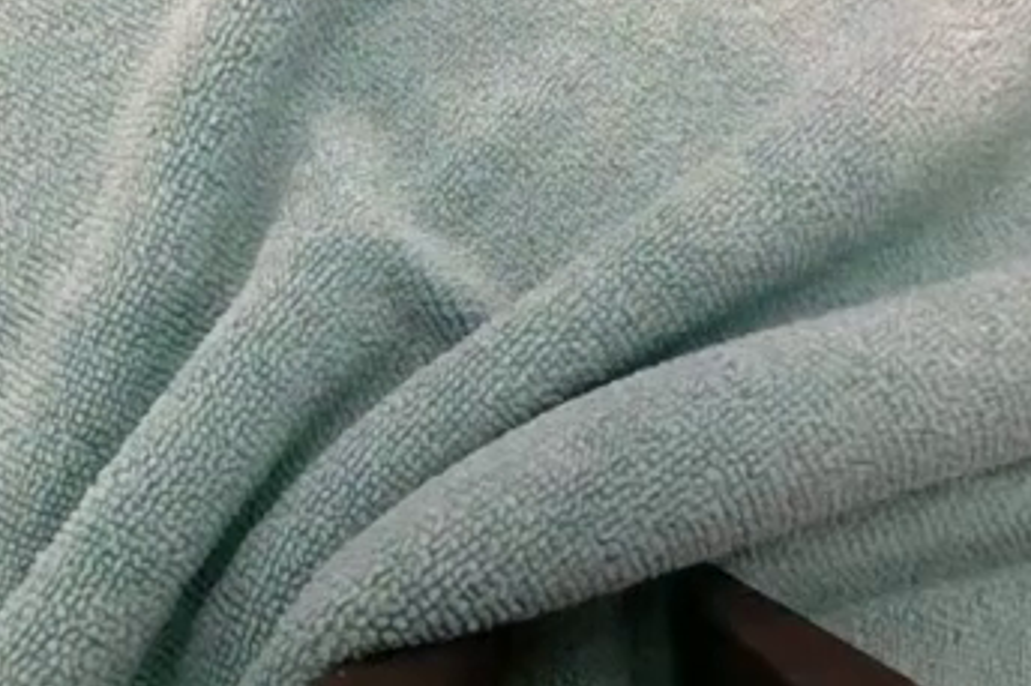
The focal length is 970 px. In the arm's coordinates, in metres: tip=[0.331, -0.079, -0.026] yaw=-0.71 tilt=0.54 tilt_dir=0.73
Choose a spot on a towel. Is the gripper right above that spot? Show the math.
Towel: at (522, 292)
Spot straight below the gripper: (589, 617)
Gap right in the image ≈ -0.008 m
Gap up in the image ≈ 0.035 m
Image right, in the arm's axes = (cos(yaw), sin(yaw)) = (cos(-0.71), sin(-0.71)) = (0.758, -0.652)
Image up, in the arm's axes = (-sin(yaw), cos(yaw)) = (0.652, 0.758)
Move = gap right × image right + gap up × image up = -0.008 × (0.758, -0.652) + 0.035 × (0.652, 0.758) = (0.017, 0.032) m
Goal = tip + move = (0.331, -0.079) + (0.017, 0.032) = (0.348, -0.047) m
Length of the move = √(0.017² + 0.032²) = 0.036 m
Lined up (within 0.02 m)? 0.036 ≥ 0.02, so no
